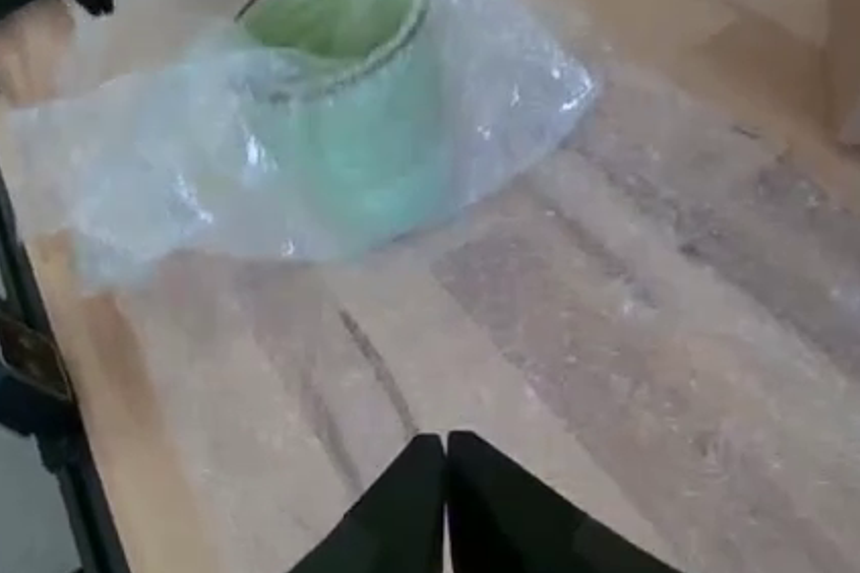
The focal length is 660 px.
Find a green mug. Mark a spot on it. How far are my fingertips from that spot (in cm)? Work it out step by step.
Where the fingertips would meet: pixel (450, 461), depth ≈ 10.9 cm
Green mug: pixel (348, 120), depth ≈ 25.5 cm
Ahead = object depth - fingertip depth = 25.5 - 10.9 = 14.6 cm
Right of the fingertips ≈ -2.5 cm
Down from the fingertips ≈ -10.6 cm
Total distance = √(ahead² + right² + down²) = √(14.6² + (-2.5)² + (-10.6)²) = 18.2 cm
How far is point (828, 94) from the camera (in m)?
0.313
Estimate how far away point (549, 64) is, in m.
0.321
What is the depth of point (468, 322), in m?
0.304
